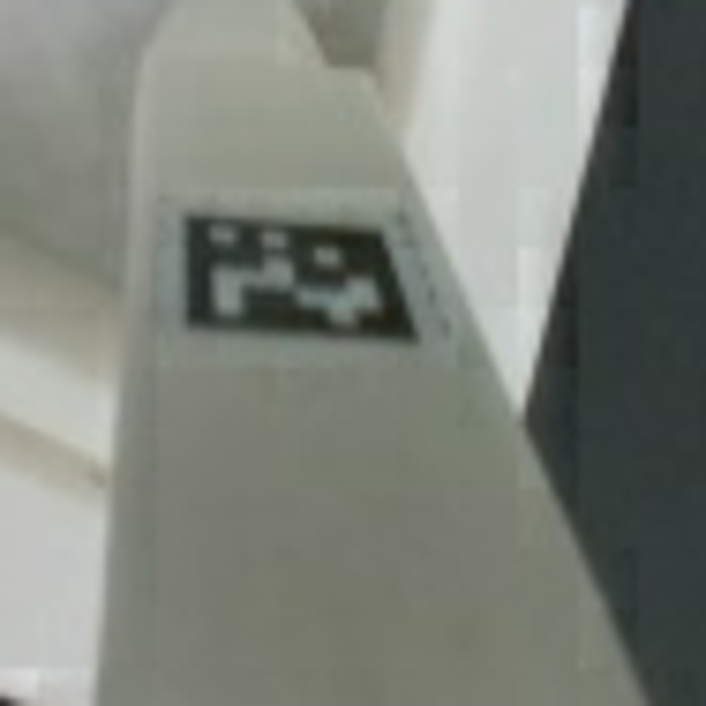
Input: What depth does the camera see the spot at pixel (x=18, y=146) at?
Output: ~184 millimetres
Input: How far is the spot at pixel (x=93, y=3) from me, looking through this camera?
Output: ~182 millimetres
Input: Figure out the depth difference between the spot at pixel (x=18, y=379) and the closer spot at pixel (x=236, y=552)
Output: ~86 millimetres
